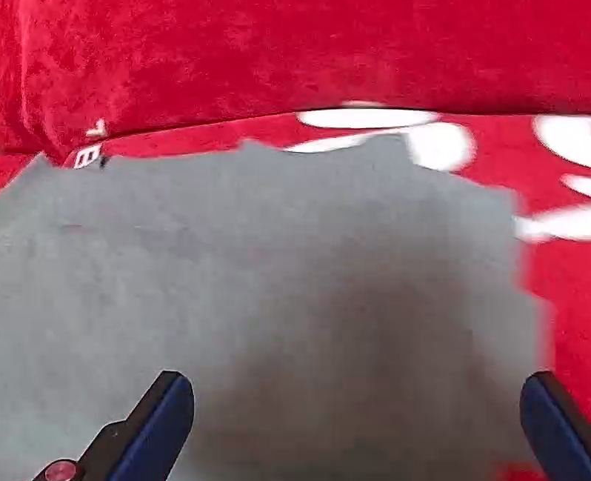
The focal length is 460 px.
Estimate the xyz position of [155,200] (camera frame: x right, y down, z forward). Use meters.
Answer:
(-0.099, -0.028, 0.310)

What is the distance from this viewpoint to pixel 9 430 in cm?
17.3

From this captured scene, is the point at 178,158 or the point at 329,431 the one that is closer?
the point at 329,431

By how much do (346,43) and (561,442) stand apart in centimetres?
27.9

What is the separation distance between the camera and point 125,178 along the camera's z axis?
0.34 metres

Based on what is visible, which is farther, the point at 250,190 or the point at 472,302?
the point at 250,190

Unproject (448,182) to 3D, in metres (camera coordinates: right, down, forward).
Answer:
(0.090, -0.035, 0.258)

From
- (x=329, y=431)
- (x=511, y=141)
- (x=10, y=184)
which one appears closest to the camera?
(x=329, y=431)

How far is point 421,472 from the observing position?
5.89 inches

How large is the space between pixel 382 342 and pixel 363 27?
0.21 meters

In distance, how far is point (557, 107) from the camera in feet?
0.94

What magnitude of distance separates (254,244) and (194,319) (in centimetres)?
5.7

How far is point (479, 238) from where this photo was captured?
224 millimetres

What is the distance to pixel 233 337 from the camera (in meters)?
0.21

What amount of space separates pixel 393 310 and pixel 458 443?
7.1cm

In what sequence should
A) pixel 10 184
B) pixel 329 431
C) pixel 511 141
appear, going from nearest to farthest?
pixel 329 431
pixel 511 141
pixel 10 184

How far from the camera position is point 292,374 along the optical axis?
192 millimetres

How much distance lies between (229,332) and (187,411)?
0.327 ft

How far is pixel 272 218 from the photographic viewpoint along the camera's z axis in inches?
10.62

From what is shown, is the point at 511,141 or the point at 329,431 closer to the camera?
the point at 329,431

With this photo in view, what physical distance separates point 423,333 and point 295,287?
68mm

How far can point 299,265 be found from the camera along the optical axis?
23.9 centimetres

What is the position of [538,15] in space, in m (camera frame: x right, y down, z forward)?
(0.154, -0.151, 0.241)
